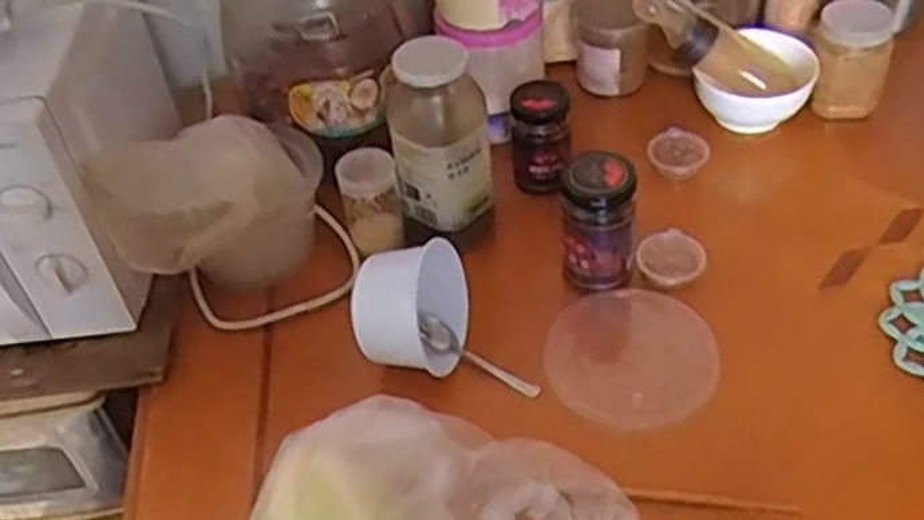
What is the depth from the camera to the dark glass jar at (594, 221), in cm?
80.8
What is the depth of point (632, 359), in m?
0.783
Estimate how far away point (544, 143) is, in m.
0.879
